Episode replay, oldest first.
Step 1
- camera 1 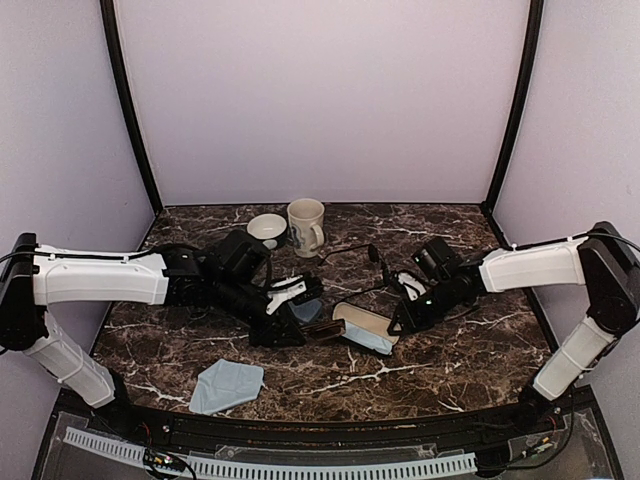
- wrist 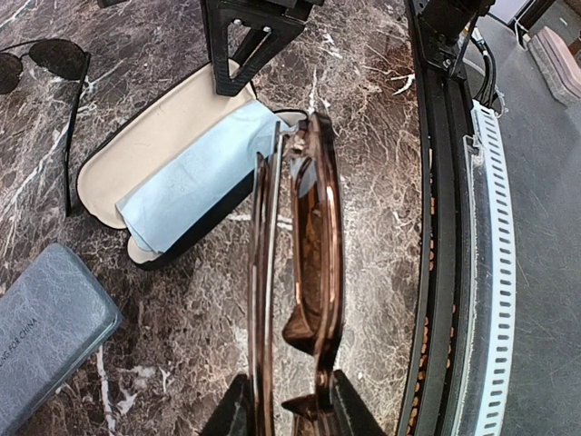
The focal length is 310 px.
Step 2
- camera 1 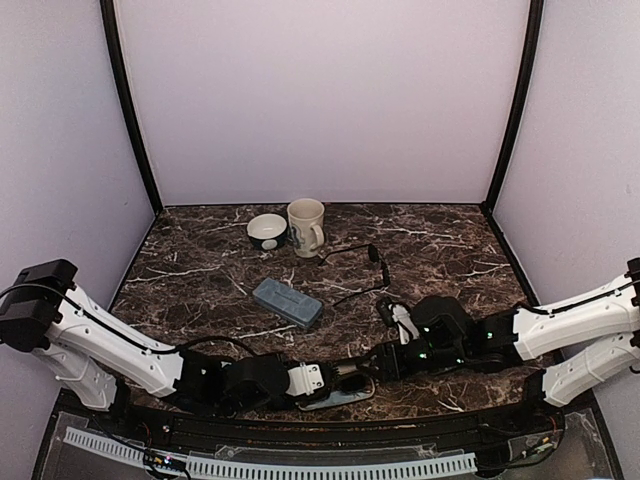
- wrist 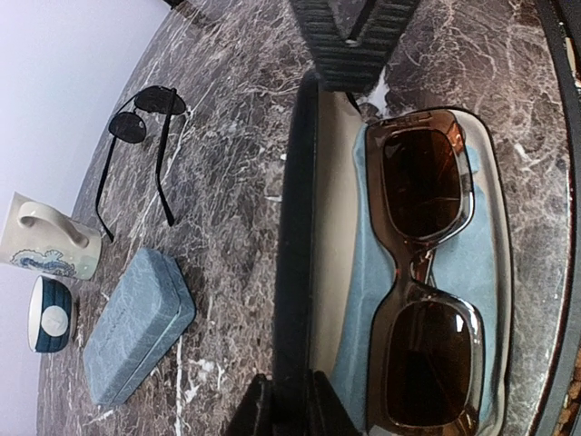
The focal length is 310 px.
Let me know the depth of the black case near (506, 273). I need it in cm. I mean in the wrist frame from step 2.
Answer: 10.3 cm
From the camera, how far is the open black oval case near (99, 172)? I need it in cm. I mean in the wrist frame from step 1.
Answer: 17.9 cm
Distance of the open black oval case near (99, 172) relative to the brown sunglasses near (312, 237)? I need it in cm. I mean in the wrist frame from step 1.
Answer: 16.5 cm
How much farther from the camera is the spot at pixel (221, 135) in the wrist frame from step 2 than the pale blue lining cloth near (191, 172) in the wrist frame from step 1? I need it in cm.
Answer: 5.3 cm
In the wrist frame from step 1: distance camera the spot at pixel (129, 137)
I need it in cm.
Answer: 18.7 cm
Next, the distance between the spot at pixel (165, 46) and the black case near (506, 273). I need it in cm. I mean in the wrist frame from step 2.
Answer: 61.7 cm
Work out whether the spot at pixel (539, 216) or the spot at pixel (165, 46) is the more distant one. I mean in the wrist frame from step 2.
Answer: the spot at pixel (165, 46)
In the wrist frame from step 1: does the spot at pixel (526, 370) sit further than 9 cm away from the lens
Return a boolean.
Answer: true
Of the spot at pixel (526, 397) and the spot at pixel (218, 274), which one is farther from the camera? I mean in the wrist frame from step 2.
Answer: the spot at pixel (218, 274)
